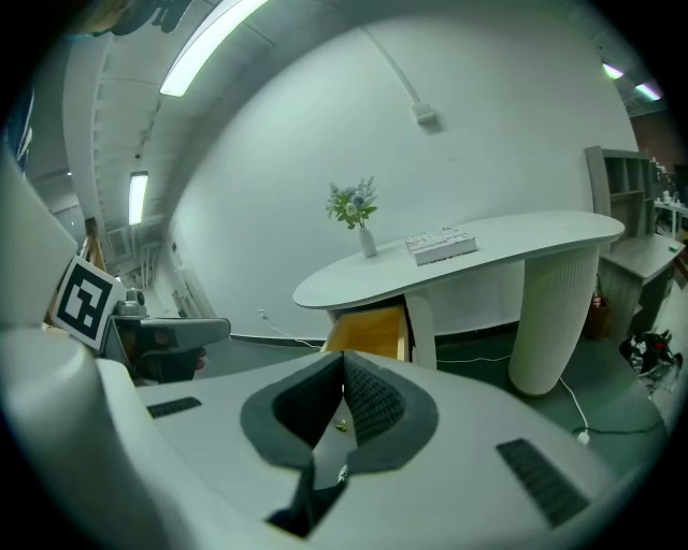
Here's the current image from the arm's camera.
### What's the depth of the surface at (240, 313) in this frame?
67.5 in from the camera.

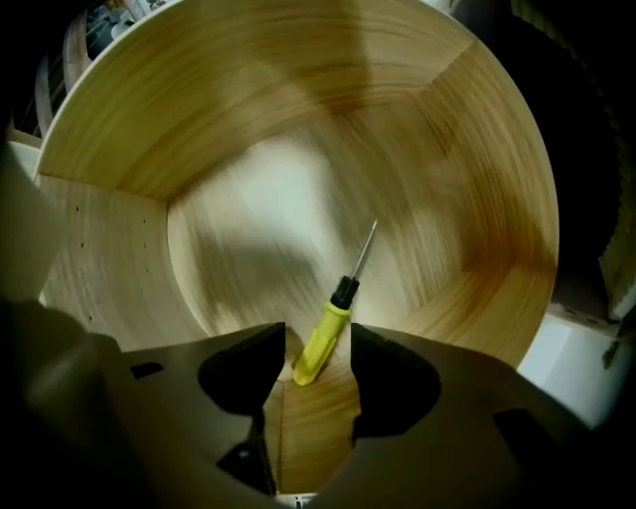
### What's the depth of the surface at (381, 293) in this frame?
4.5 in from the camera.

